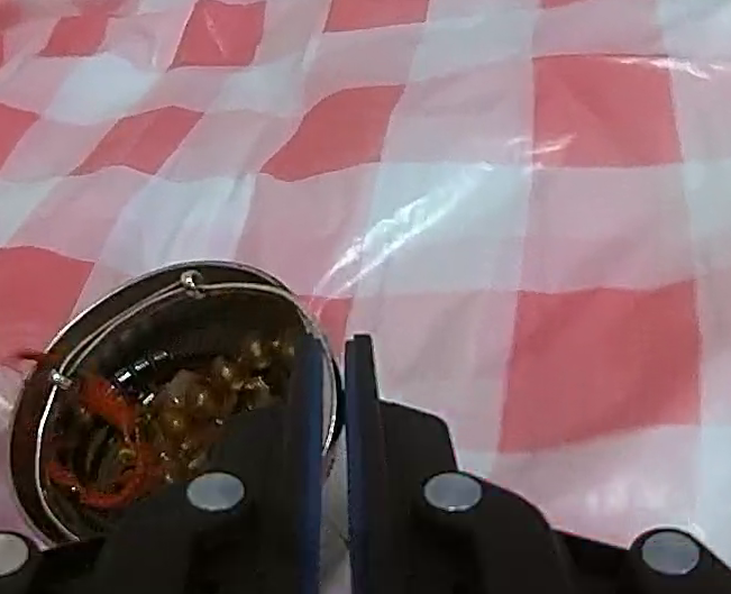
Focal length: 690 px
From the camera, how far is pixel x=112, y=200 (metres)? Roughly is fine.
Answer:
0.28 m
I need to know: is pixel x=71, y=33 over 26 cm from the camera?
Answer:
Yes
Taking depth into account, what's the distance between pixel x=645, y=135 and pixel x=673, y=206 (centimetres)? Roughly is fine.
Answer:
3 cm
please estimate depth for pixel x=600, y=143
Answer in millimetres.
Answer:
238 mm
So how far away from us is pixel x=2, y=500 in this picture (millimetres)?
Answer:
209 mm
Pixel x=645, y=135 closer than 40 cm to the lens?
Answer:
Yes
